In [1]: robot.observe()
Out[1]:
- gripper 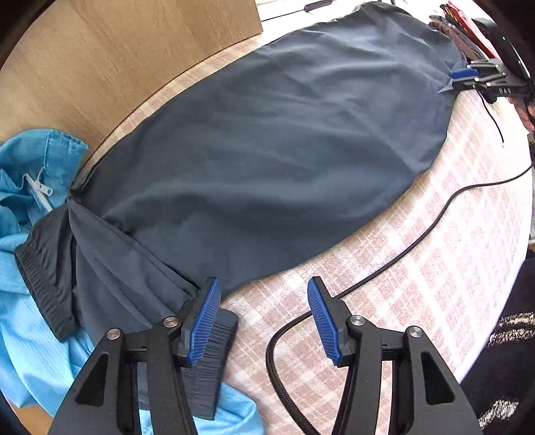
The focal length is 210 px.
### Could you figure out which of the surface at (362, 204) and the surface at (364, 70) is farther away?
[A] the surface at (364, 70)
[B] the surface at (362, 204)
A

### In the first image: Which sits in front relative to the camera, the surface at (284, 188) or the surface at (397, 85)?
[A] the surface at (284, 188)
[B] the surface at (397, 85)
A

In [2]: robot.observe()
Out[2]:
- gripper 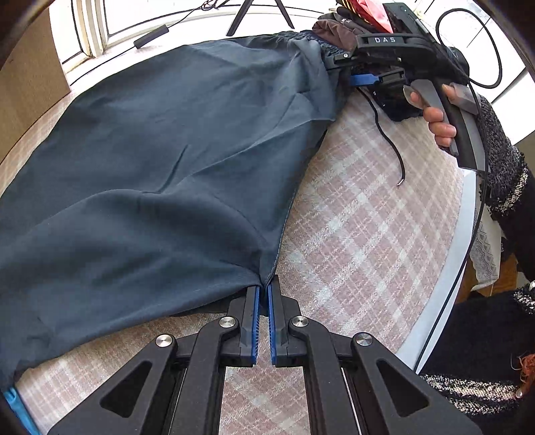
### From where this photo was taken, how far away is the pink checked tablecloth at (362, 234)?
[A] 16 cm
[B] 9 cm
A

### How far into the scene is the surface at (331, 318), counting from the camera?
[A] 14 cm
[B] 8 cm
A

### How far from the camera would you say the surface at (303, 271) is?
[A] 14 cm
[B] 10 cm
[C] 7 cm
A

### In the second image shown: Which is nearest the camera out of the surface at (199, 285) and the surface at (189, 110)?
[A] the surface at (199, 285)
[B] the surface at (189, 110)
A

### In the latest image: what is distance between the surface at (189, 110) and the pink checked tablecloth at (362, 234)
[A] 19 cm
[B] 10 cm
A

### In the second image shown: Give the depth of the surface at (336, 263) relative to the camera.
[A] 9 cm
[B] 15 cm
B

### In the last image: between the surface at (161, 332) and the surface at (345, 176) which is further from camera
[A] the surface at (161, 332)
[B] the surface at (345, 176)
B

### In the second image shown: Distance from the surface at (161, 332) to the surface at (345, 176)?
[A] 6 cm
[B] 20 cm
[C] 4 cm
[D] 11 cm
B

